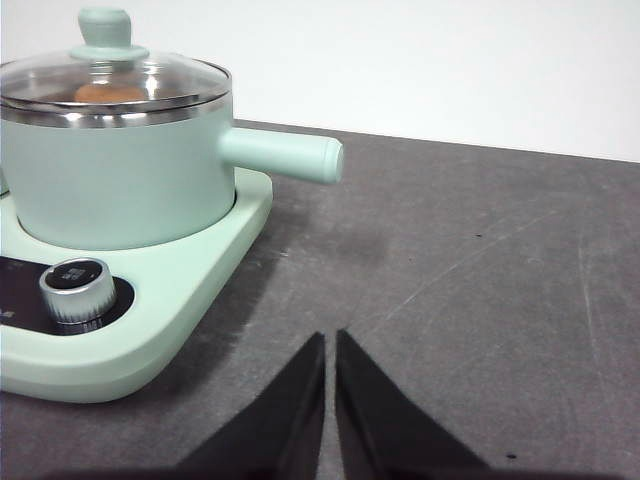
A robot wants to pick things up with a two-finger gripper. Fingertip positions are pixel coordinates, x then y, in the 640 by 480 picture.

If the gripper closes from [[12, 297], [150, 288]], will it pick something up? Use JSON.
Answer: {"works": true}

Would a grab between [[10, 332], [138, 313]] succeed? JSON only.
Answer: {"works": false, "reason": "slips"}

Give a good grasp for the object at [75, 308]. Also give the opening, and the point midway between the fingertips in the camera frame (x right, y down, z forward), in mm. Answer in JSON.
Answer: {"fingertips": [[21, 313], [135, 284]], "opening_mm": 55, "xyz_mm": [-131, 32, 240]}

